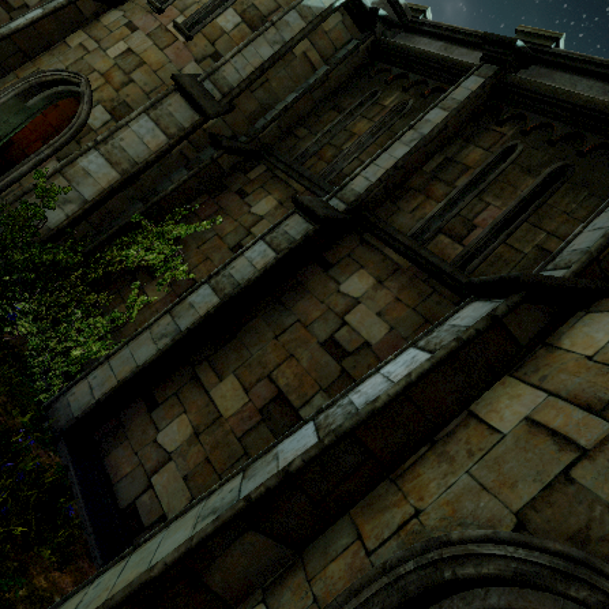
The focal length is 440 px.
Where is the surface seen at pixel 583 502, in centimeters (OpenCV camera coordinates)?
(157, 111, 224)

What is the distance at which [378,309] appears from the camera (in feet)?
21.0

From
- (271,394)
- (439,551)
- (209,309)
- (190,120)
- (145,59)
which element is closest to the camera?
(439,551)

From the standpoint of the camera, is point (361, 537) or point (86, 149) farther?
point (86, 149)

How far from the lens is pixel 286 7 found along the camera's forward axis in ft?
31.6

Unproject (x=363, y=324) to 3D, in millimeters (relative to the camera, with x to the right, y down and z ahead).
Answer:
(887, 307, 6354)

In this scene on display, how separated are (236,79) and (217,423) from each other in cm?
719

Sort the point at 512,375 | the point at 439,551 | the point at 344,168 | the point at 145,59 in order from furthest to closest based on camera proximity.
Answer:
the point at 145,59 > the point at 344,168 > the point at 512,375 > the point at 439,551

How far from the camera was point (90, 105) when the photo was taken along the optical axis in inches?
380

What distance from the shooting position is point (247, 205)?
29.9ft

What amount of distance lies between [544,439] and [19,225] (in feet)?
28.6

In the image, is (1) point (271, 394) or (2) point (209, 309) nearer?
(1) point (271, 394)

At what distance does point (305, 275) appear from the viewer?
736cm

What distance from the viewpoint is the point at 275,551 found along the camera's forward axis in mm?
3413

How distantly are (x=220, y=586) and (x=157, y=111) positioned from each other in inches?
340

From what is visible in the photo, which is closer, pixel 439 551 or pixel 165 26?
pixel 439 551

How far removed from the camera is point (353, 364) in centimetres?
603

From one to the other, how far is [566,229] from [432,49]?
5602mm

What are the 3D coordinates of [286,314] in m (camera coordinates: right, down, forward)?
(-0.25, 0.16, 7.02)

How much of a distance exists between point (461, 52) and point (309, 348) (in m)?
6.98

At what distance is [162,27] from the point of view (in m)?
10.1

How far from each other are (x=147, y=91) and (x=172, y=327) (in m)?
5.67

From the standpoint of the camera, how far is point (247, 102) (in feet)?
32.6
